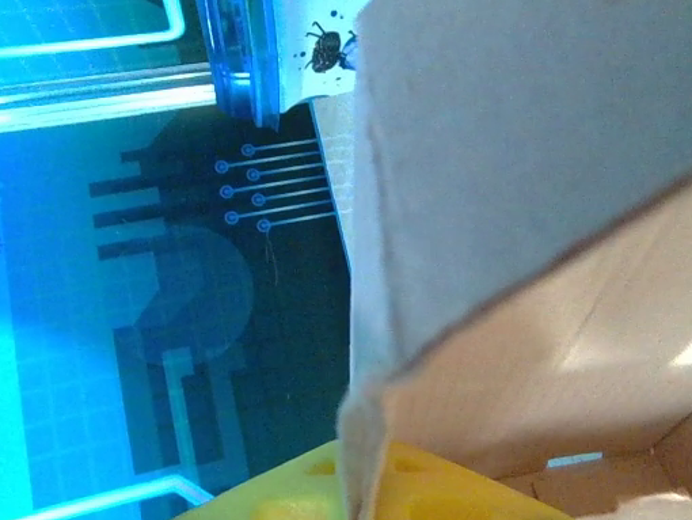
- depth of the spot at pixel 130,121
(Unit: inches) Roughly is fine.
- 29 in
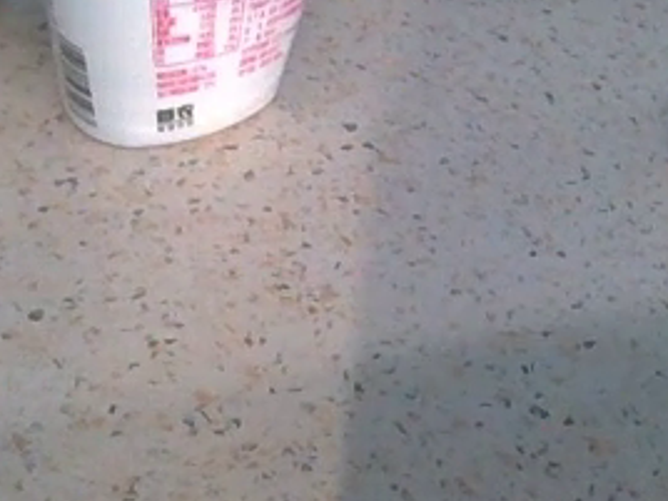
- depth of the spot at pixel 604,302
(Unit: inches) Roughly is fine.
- 10 in
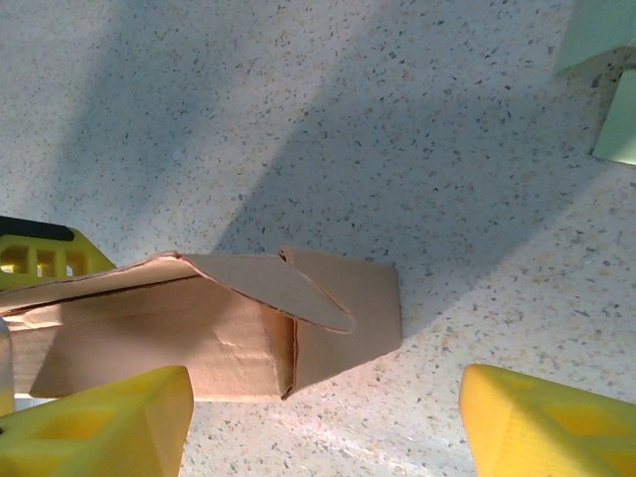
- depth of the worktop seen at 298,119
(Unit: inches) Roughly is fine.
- 9 in
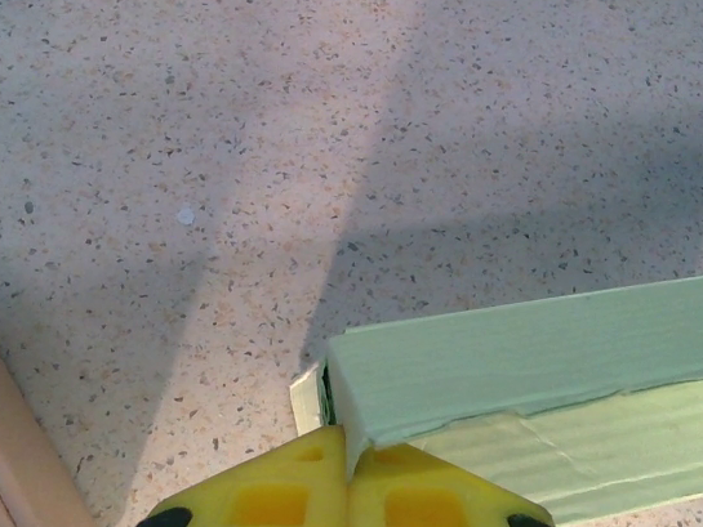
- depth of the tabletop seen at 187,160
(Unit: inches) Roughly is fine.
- 9 in
